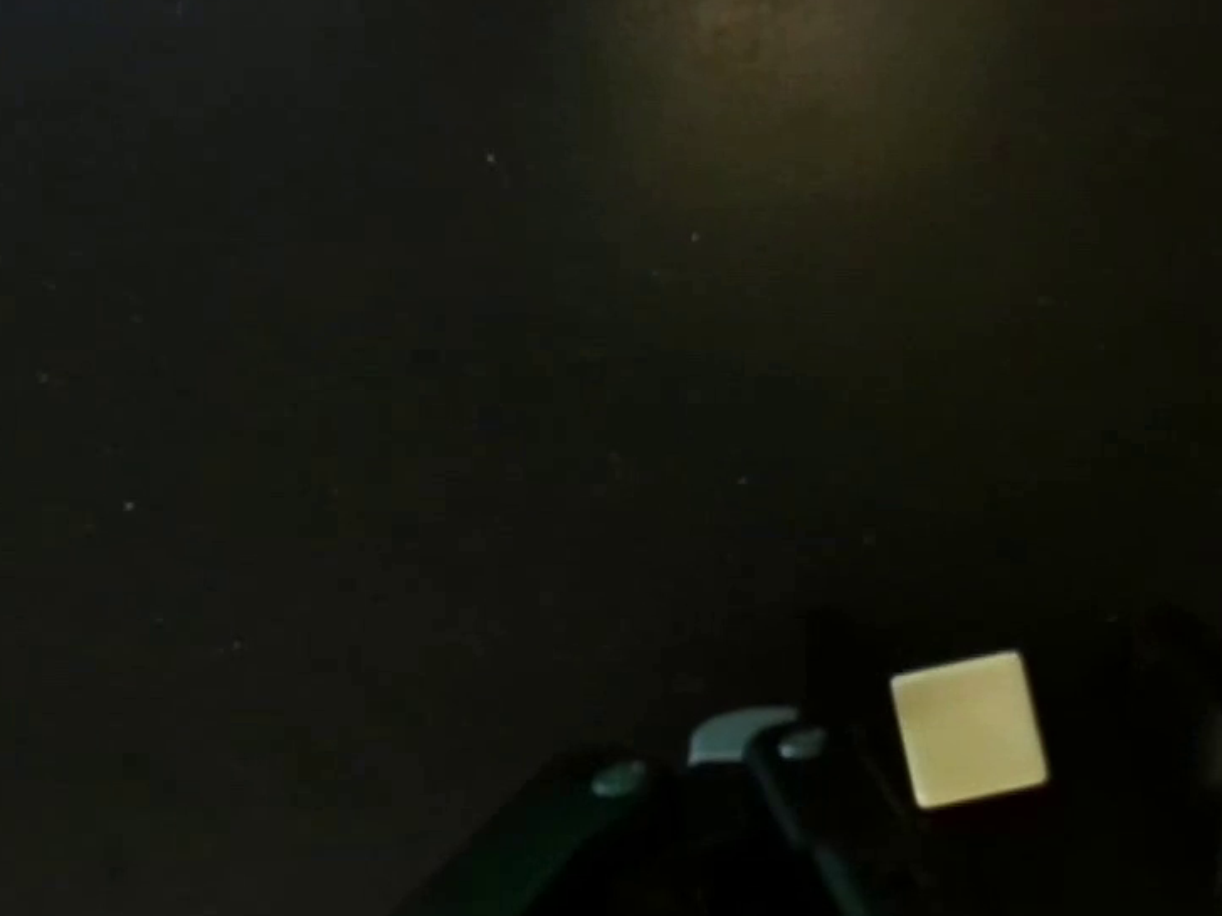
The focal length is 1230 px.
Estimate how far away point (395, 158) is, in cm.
18.8
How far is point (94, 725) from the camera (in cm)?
18.1
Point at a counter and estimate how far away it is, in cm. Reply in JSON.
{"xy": [197, 342], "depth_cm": 18.6}
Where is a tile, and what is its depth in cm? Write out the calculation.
Position in the image: (969, 728)
Opposite edges: (954, 662), (985, 798)
Size in pixels = √((985 - 954)² + (798 - 662)²) = 139 px
Actual size ≈ 2.0 cm
Depth = focal length × actual size / size in pixels = 1230 × 2.0 / 139 = 17.7 cm
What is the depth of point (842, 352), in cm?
18.2
